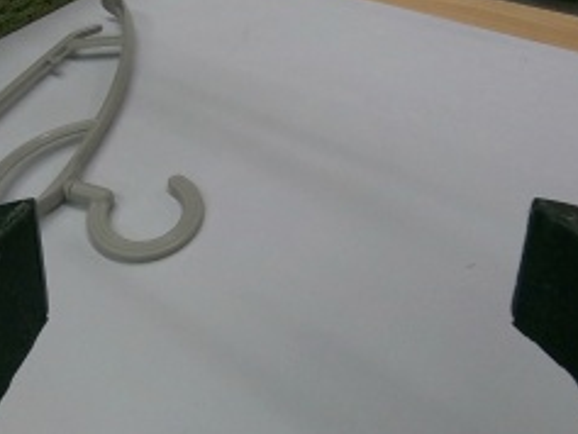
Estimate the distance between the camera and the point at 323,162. 320 mm.
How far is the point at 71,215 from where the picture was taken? 292 mm.
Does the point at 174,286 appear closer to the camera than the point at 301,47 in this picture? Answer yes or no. Yes.
